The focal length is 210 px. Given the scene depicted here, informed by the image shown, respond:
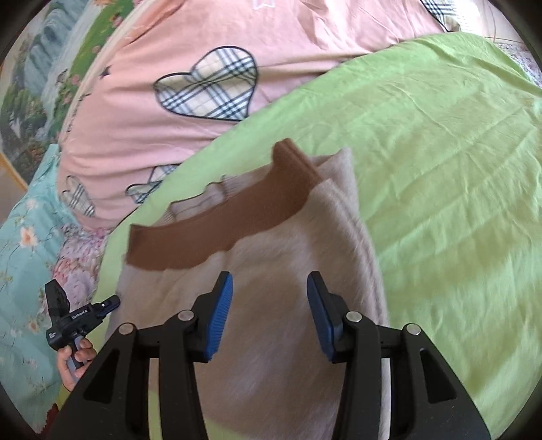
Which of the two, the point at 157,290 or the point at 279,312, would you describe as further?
the point at 157,290

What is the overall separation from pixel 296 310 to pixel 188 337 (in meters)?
0.088

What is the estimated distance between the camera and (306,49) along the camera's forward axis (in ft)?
0.900

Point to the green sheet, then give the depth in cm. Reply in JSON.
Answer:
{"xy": [440, 169], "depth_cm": 13.8}

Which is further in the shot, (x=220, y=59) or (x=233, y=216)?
(x=220, y=59)

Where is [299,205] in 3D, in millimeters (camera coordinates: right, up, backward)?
(30, 15, -192)

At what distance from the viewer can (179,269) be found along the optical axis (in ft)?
0.879

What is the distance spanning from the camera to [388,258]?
138 mm

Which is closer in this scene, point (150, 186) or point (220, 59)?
point (220, 59)

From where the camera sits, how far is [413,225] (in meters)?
0.137

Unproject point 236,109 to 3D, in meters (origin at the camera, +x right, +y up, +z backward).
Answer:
(-0.061, 0.226, -0.369)

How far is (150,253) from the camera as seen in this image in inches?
12.81

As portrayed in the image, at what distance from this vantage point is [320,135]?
0.260 m

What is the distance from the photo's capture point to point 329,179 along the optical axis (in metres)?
0.178

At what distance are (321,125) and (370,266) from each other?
22.4 centimetres

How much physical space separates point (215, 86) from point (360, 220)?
0.366 metres

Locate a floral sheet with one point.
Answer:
(23, 254)

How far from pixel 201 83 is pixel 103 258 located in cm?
64.0

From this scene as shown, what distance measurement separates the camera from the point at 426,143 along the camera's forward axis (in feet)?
0.519
